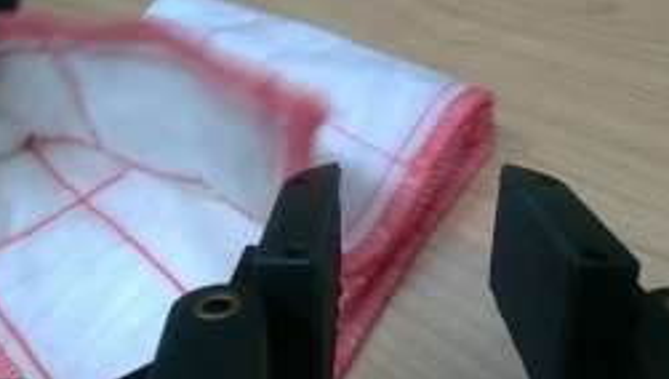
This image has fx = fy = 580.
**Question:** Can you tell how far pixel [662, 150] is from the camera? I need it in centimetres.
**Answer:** Close to 17.0 centimetres.

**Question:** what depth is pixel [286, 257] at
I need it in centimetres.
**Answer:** Estimated at 7.5 centimetres.

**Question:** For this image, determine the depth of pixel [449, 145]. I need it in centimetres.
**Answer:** That's 16.1 centimetres.

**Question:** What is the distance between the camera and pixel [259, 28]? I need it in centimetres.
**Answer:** 20.3 centimetres.

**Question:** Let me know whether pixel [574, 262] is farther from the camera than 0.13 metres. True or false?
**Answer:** False.

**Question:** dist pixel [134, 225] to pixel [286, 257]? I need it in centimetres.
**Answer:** About 12.3 centimetres.

